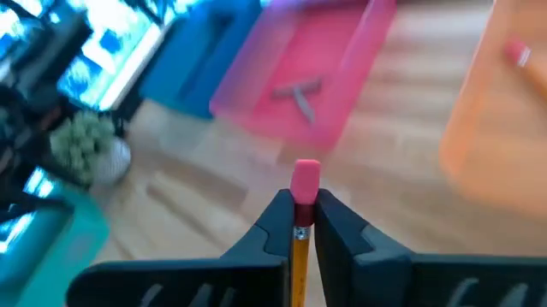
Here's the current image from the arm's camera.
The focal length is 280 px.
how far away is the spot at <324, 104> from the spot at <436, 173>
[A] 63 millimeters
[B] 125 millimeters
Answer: [B] 125 millimeters
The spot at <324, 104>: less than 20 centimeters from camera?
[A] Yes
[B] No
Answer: [B] No
